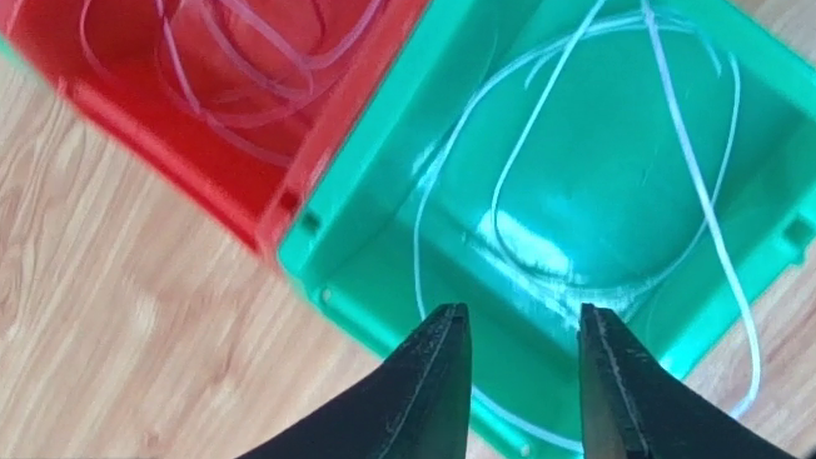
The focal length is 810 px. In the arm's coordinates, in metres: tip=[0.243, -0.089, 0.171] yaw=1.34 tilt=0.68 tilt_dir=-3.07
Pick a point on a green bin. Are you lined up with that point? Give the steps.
Green bin: pixel (587, 235)
Spot straight below the gripper: (628, 176)
Offset right in the image ≈ -0.015 m
Offset up in the image ≈ -0.024 m
Image right, in the arm's axes = (cos(yaw), sin(yaw)) = (cos(1.34), sin(1.34)) = (0.229, 0.973)
Image up, in the arm's axes = (-sin(yaw), cos(yaw)) = (-0.973, 0.229)
Move = offset right * image right + offset up * image up = -0.015 * (0.229, 0.973) + (-0.024) * (-0.973, 0.229) = (0.020, -0.020) m
Goal = tip + move = (0.243, -0.089) + (0.020, -0.020) = (0.263, -0.109) m
Length of the move = sqrt(0.020^2 + (-0.020)^2) = 0.028 m
Lined up (within 0.02 m)? 0.028 >= 0.02, so no
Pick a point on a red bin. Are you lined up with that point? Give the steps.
Red bin: pixel (148, 45)
Spot straight below the gripper: (628, 176)
Offset right in the image ≈ -0.188 m
Offset up in the image ≈ 0.049 m
Image right, in the arm's axes = (cos(yaw), sin(yaw)) = (cos(1.34), sin(1.34)) = (0.229, 0.973)
Image up, in the arm's axes = (-sin(yaw), cos(yaw)) = (-0.973, 0.229)
Move = offset right * image right + offset up * image up = -0.188 * (0.229, 0.973) + 0.049 * (-0.973, 0.229) = (-0.091, -0.172) m
Goal = tip + move = (0.243, -0.089) + (-0.091, -0.172) = (0.152, -0.261) m
Length of the move = sqrt((-0.091)^2 + (-0.172)^2) = 0.195 m
Lined up (within 0.02 m)? 0.195 >= 0.02, so no
